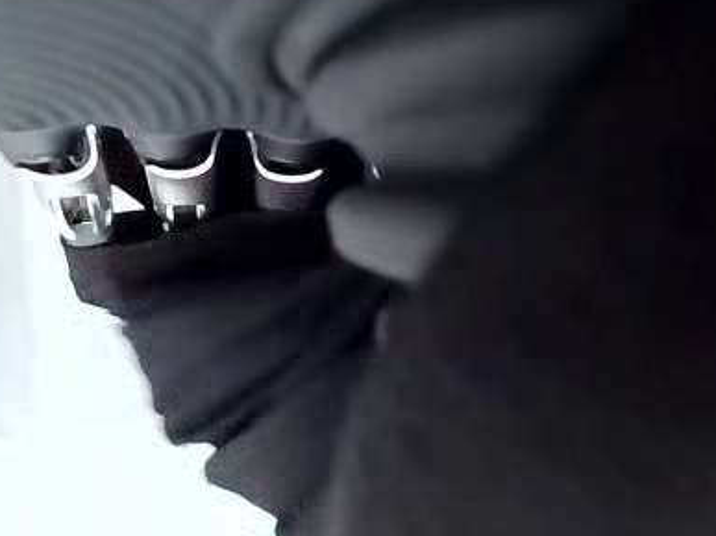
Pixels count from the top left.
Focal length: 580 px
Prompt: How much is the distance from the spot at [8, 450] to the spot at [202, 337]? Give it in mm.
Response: 405

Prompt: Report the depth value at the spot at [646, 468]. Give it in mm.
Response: 47

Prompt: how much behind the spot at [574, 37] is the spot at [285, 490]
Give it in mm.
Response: 60

